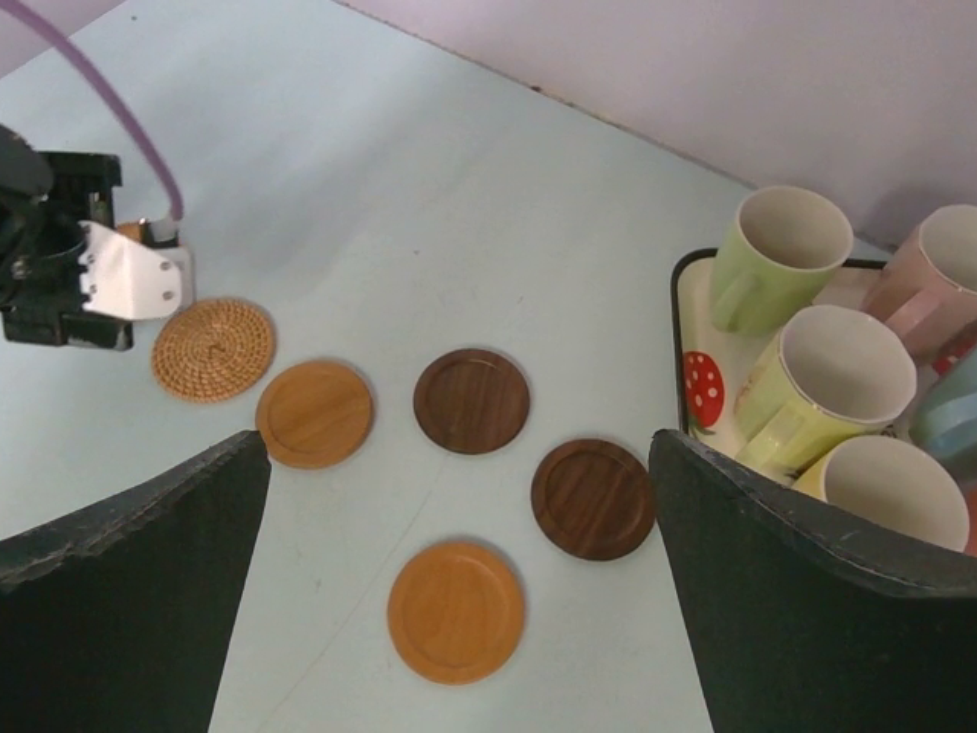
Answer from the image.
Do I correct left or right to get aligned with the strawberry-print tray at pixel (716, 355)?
right
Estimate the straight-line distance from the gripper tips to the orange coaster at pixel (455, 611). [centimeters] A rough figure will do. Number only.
32
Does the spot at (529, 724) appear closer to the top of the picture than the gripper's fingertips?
no
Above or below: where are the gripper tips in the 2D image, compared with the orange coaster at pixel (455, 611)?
above
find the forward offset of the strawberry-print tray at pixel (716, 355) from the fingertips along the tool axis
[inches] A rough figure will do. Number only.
10
